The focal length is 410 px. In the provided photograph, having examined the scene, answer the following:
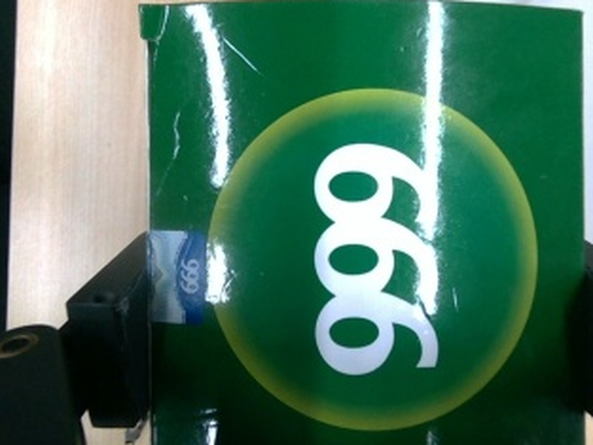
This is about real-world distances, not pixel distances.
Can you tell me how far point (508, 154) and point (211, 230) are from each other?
0.177 ft

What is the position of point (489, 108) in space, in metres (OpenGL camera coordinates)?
(0.034, 0.020, -0.070)

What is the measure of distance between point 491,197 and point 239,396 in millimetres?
57

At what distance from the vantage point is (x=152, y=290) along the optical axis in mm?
74

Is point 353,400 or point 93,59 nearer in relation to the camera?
point 353,400

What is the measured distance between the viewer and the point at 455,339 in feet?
0.235

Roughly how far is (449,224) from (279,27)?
0.045 metres

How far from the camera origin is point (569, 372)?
72mm

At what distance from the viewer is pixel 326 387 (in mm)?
72

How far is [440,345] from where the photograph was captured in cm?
7.1

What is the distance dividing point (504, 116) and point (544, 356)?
0.044 metres

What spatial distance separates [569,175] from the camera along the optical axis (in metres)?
0.071

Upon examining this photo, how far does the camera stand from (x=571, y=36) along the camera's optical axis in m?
0.070

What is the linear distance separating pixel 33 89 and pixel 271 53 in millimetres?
288

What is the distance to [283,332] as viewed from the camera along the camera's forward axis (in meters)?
0.072

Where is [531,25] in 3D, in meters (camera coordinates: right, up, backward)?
(0.041, 0.034, -0.069)

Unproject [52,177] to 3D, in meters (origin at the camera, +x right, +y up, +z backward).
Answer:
(-0.168, 0.031, -0.292)

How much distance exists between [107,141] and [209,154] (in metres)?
0.256

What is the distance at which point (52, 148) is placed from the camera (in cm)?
29.2

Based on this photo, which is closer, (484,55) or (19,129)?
(484,55)

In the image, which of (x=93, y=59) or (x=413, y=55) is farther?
(x=93, y=59)
